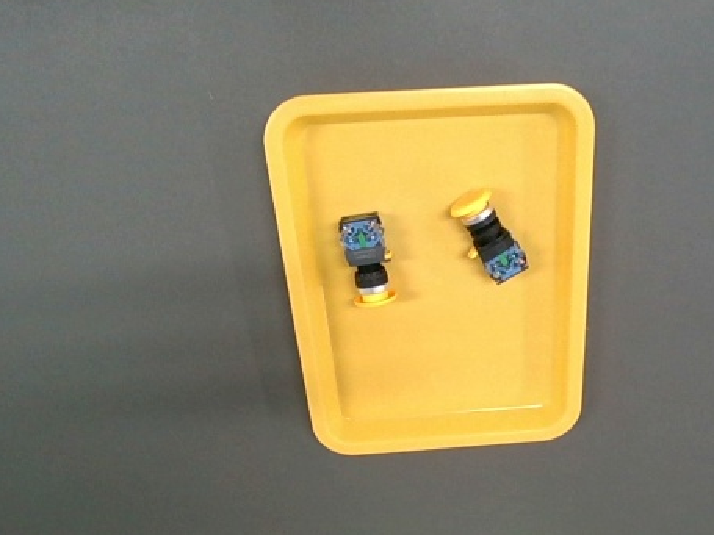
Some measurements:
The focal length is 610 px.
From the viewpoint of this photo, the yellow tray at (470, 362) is 60.1 cm away.
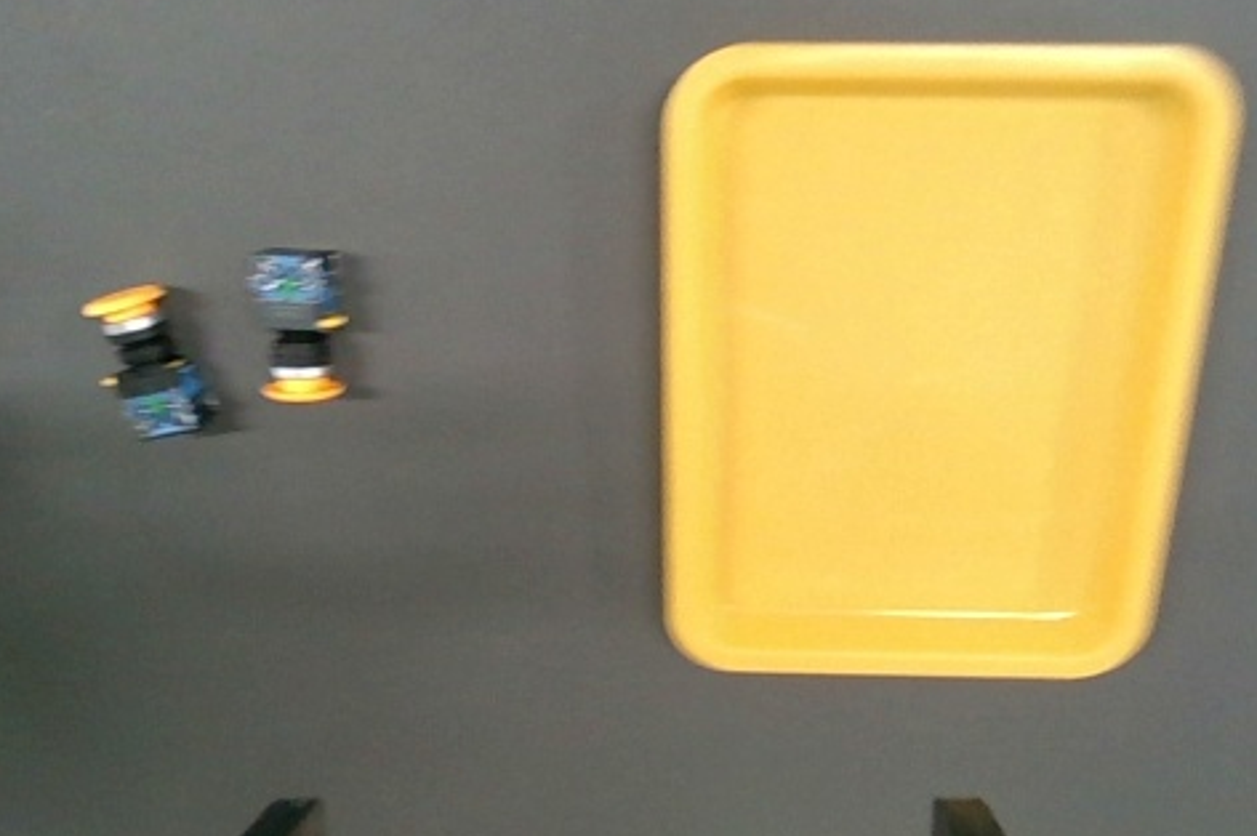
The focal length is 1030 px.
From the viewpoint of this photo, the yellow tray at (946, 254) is 52.5 cm away.
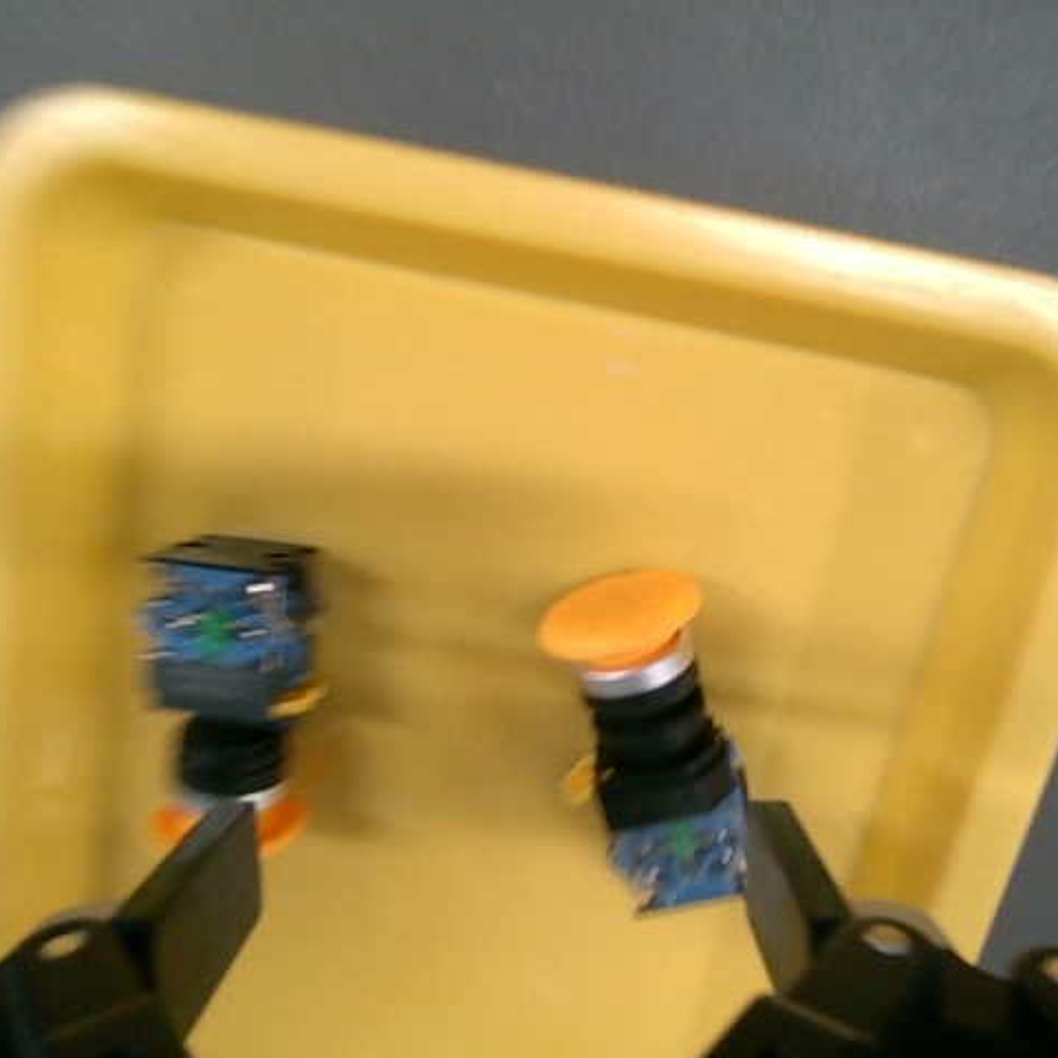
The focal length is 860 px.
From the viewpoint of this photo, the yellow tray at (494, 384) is 21.4 cm away.
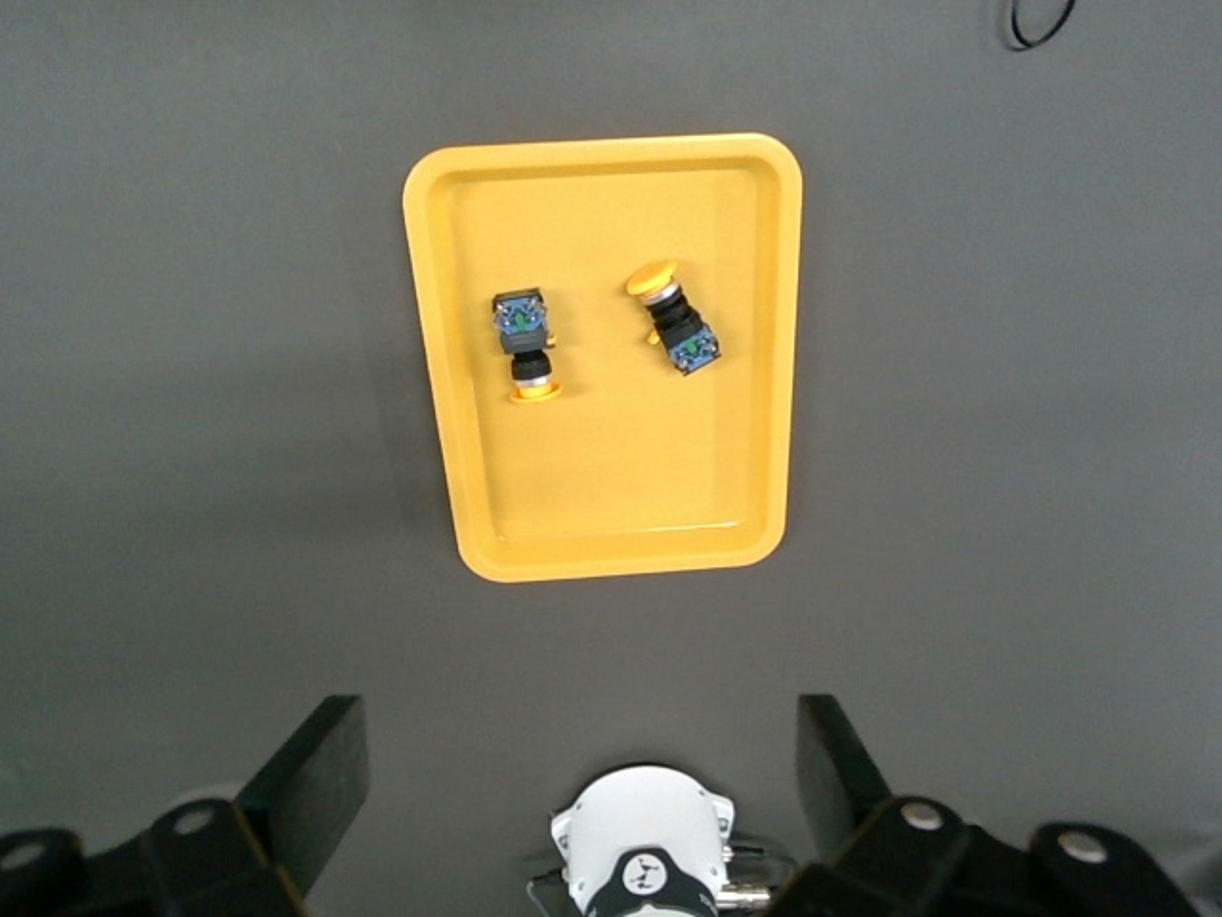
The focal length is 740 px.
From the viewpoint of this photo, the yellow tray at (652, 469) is 60.4 cm away.
